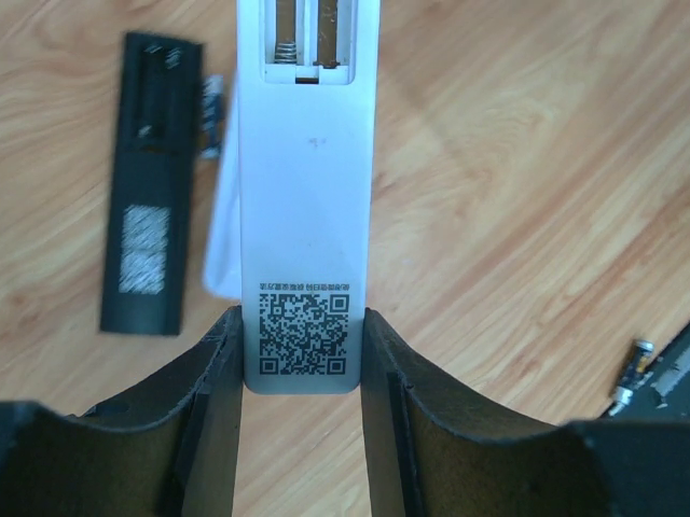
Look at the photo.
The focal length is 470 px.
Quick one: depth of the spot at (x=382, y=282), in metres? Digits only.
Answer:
0.267
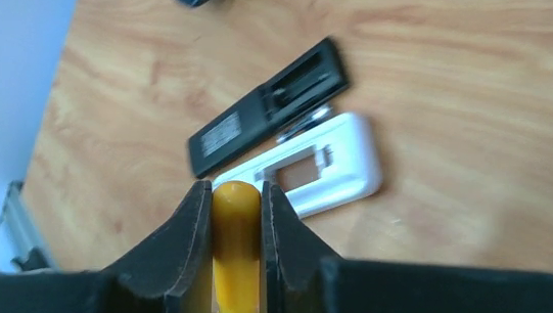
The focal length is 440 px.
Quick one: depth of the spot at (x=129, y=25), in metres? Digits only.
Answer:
0.510
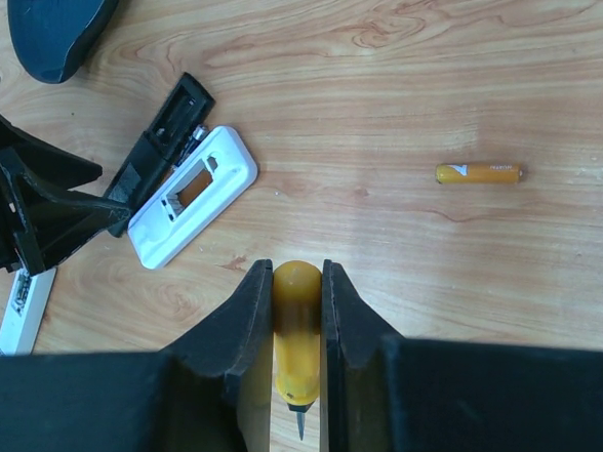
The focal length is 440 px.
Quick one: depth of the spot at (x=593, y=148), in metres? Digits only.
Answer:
0.218
